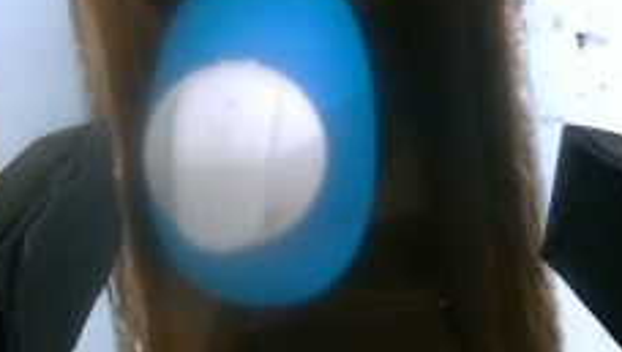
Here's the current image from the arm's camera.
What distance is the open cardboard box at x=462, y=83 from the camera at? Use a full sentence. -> The camera is separated from the open cardboard box at x=462, y=83 by 17.1 centimetres.
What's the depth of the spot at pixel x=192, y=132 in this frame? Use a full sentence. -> Measured from the camera, the spot at pixel x=192, y=132 is 9.7 centimetres away.
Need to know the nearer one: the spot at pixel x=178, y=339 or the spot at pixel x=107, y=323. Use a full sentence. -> For the spot at pixel x=178, y=339 versus the spot at pixel x=107, y=323, closer to the camera is the spot at pixel x=178, y=339.
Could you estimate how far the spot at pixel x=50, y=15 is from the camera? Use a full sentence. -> Seen from the camera, the spot at pixel x=50, y=15 lies at a depth of 29.5 centimetres.
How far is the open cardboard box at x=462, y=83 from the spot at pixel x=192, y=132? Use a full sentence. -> Measured point to point, the open cardboard box at x=462, y=83 and the spot at pixel x=192, y=132 are 9.9 centimetres apart.
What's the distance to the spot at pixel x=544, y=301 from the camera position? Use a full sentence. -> The distance between the lens and the spot at pixel x=544, y=301 is 13.0 centimetres.
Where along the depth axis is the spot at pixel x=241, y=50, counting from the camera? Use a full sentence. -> From where the picture was taken, the spot at pixel x=241, y=50 is about 12.0 centimetres away.
